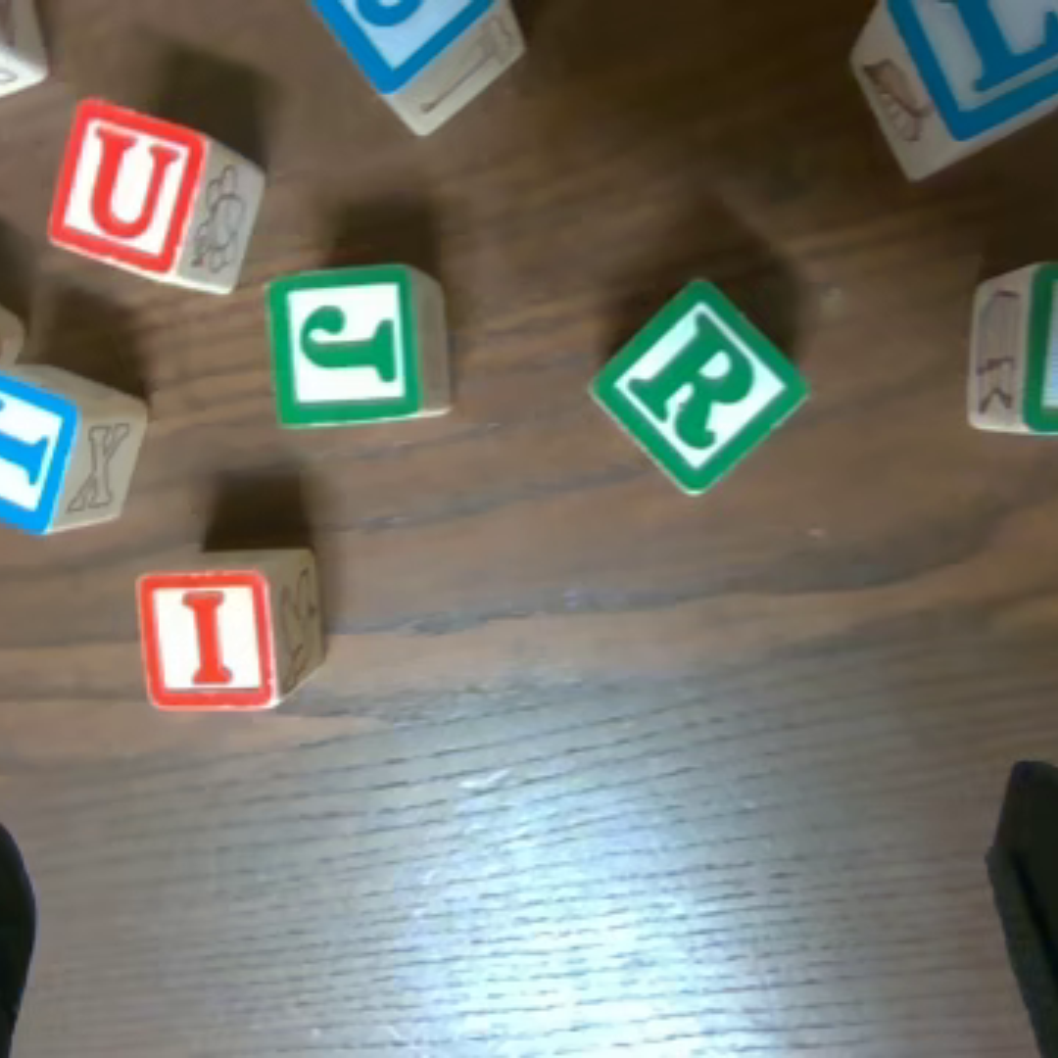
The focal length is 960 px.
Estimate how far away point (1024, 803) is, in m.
0.089
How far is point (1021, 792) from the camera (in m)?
0.090
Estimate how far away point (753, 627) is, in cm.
21.2
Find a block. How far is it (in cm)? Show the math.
Position in the image: (157, 189)
Opposite edges: (64, 168), (251, 231)
Apparent size = √((251 − 64)² + (231 − 168)²) = 197 px
Real size ≈ 4.0 cm
Distance = focal length × real size / apparent size = 960 × 4.0 / 197 = 19.5 cm
